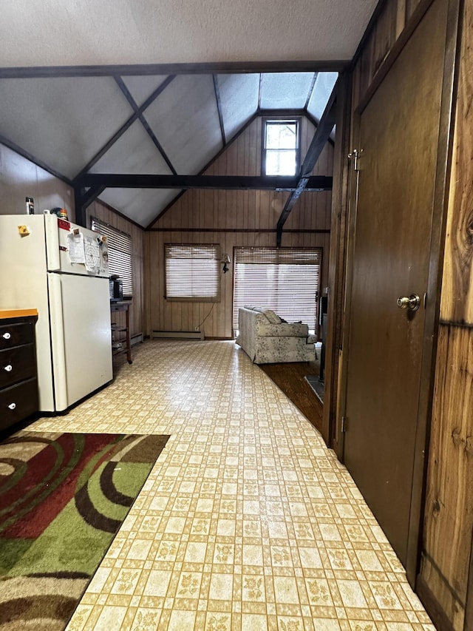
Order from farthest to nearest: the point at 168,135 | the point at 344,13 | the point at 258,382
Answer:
the point at 168,135 > the point at 258,382 > the point at 344,13

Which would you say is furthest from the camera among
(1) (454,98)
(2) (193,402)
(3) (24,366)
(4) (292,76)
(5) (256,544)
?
(4) (292,76)

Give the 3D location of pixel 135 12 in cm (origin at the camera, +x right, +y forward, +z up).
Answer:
(-51, 130, 152)

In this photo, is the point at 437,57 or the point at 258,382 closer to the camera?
the point at 437,57

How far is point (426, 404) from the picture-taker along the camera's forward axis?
2.83ft

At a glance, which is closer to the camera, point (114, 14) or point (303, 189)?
point (114, 14)

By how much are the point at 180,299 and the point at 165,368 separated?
271cm

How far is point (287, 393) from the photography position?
272 cm

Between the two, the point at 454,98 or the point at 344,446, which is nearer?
the point at 454,98

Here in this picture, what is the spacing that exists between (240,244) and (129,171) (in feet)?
8.75

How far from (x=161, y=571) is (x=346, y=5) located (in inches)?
101

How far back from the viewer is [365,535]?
1.12 m

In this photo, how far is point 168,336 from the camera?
5.99 metres

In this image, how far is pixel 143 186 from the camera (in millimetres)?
3695

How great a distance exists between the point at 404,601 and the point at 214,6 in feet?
8.47

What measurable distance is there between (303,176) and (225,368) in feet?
9.79

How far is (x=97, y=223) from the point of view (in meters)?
4.00

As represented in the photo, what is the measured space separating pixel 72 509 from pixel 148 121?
13.3 ft

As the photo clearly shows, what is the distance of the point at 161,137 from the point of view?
12.4 feet

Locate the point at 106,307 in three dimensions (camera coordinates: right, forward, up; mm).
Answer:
(-1380, 2746, 87)

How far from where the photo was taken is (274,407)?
2.35 m

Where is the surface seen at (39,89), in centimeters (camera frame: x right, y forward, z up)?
(-173, 226, 198)

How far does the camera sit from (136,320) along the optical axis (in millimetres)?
5543
